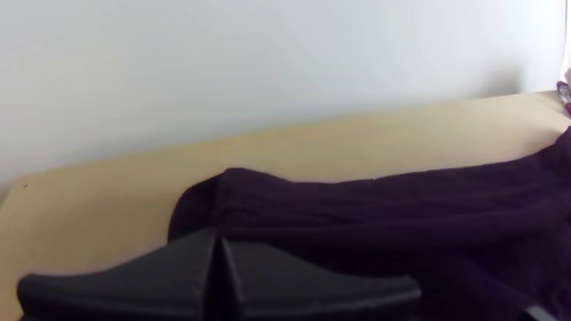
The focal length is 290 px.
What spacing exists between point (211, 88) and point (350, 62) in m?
0.222

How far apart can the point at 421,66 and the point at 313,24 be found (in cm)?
23.6

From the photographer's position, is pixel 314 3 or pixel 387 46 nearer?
pixel 314 3

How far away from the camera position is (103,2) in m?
0.281

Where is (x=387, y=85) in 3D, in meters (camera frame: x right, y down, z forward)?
(0.184, -0.129, 0.486)

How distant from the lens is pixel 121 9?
0.296m

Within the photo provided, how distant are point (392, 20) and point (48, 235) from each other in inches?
21.32

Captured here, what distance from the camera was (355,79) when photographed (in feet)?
1.513

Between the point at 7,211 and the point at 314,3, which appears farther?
the point at 314,3

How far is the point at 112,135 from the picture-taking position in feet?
1.263

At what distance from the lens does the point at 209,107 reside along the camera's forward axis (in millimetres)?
412

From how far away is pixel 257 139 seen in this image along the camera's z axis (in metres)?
0.309

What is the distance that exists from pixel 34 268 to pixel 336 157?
0.941 feet

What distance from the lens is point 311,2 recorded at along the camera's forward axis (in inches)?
14.62

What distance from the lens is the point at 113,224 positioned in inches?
8.08

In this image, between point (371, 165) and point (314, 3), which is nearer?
point (371, 165)

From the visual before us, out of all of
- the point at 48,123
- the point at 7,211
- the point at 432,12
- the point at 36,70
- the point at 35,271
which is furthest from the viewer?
the point at 432,12

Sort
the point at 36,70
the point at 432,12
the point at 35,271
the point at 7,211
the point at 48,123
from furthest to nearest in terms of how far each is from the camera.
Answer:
the point at 432,12, the point at 48,123, the point at 36,70, the point at 7,211, the point at 35,271

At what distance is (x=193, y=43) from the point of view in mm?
354

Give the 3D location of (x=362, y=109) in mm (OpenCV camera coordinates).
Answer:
(137, -87, 496)

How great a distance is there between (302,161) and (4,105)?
1.484 feet

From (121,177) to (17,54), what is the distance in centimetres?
27.3

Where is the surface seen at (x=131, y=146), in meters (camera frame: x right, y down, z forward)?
(-0.234, -0.022, 0.403)
